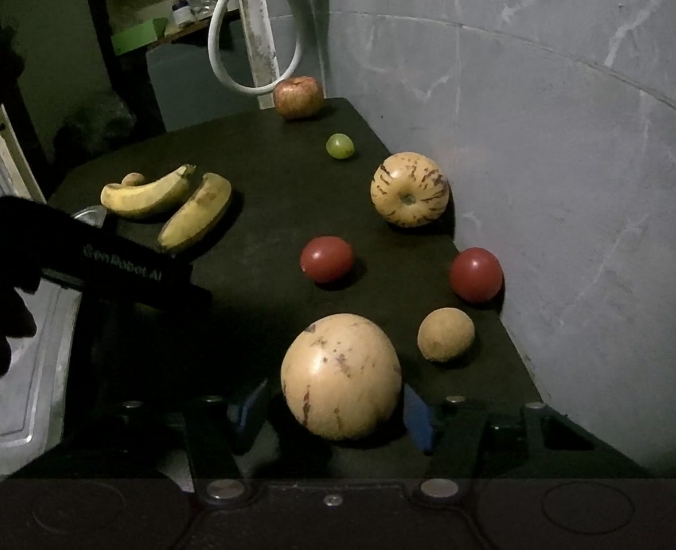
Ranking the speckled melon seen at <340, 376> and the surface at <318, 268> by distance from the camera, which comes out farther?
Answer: the surface at <318, 268>
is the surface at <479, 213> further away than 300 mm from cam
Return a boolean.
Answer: False
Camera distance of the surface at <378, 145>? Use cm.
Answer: Looks like 38 cm.
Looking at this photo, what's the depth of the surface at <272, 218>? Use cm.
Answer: 29 cm, roughly.
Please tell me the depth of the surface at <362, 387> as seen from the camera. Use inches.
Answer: I'd say 5 in.
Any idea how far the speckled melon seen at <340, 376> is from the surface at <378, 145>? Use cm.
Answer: It's about 30 cm.
